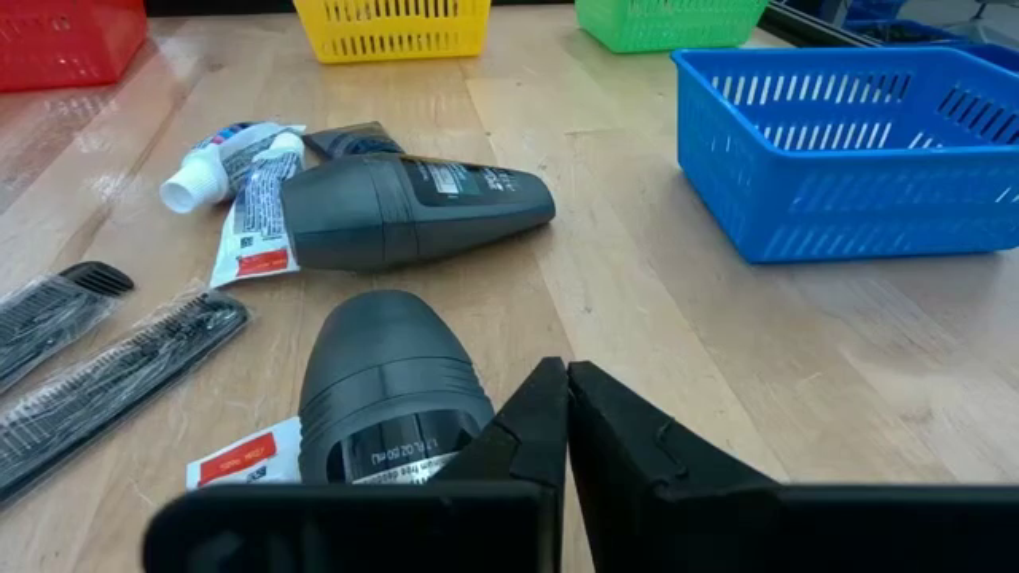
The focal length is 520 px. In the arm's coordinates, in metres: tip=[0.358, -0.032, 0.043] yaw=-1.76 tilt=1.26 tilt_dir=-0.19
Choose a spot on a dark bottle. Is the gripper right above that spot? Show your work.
Dark bottle: at (454, 427)
Where the gripper would land: (550, 507)
Gap right in the picture ~ -0.022 m
Gap up in the picture ~ -0.006 m (measured in the arm's xy plane; from this camera angle, the point appears above the landing spot)
Picture right, in the arm's axes = (cos(yaw), sin(yaw)) = (cos(-1.76), sin(-1.76)) = (-0.188, -0.982)
Picture up, in the arm's axes = (-sin(yaw), cos(yaw)) = (0.982, -0.188)
Move = gap right * picture right + gap up * picture up = -0.022 * (-0.188, -0.982) + (-0.006) * (0.982, -0.188) = (-0.002, 0.023) m
Target = tip + move = (0.358, -0.032) + (-0.002, 0.023) = (0.356, -0.009) m
Distance to move = sqrt((-0.002)**2 + 0.023**2) = 0.023 m
Lined up (within 0.02 m)? 0.023 >= 0.02, so no
